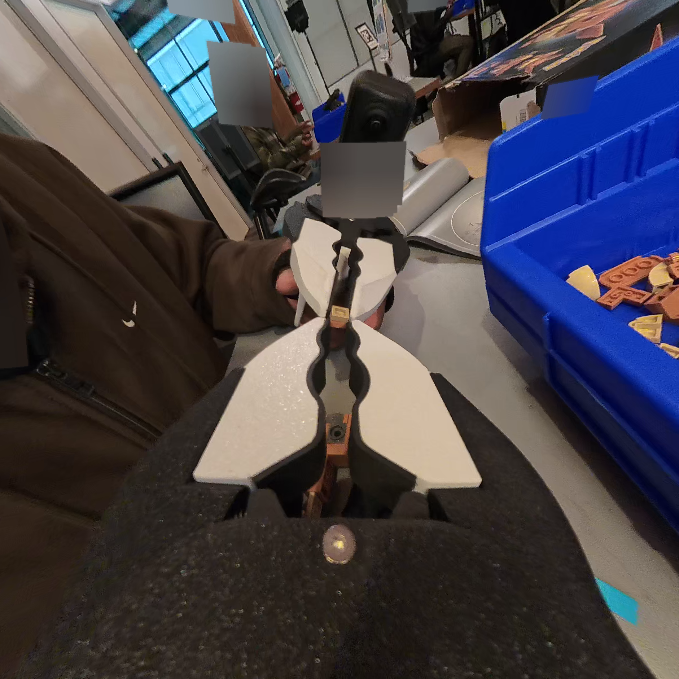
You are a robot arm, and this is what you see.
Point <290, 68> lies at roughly 195.4 inches from the camera.
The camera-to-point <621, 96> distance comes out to 5.2 inches.
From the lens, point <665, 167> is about 5.9 inches away.
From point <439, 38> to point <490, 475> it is 185.2 inches.
